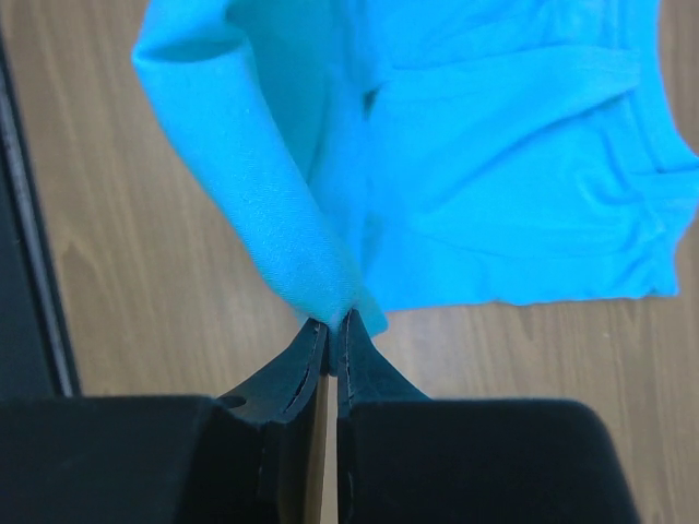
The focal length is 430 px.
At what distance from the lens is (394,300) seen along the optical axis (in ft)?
0.956

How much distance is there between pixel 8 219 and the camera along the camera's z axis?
0.966 ft

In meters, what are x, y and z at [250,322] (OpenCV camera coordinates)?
(-0.070, 0.040, 0.300)

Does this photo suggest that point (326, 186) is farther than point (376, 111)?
No

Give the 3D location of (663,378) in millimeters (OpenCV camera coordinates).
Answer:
(220, 80, 301)

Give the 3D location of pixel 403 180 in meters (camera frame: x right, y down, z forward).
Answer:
(0.033, -0.054, 0.278)

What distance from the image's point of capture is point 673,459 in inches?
12.09

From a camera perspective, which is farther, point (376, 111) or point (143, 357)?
point (143, 357)

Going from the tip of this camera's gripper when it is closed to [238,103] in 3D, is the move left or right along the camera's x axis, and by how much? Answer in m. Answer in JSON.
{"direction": "left", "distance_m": 0.027}

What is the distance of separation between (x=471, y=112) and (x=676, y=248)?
0.555ft

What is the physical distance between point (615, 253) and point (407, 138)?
0.509ft

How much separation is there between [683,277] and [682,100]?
0.118 metres

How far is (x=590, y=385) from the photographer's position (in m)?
0.302

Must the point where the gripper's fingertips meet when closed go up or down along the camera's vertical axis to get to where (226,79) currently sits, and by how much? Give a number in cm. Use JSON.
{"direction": "up", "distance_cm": 7.2}

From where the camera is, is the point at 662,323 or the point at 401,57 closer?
the point at 401,57

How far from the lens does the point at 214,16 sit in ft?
0.430

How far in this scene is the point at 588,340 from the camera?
299 mm

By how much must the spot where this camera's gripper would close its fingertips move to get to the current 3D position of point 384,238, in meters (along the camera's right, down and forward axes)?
(0.027, -0.037, 0.133)

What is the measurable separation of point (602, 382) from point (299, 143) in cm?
26.3

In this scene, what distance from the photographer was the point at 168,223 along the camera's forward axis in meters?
0.293

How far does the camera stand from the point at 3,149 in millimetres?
290

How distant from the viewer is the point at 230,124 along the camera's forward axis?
123 millimetres

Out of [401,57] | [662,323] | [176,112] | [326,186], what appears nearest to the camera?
[176,112]

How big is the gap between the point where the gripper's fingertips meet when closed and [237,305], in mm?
167

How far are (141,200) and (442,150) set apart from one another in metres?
0.204

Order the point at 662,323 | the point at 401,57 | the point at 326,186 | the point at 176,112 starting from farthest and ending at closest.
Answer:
the point at 662,323 > the point at 401,57 > the point at 326,186 > the point at 176,112

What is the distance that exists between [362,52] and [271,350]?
0.206 m
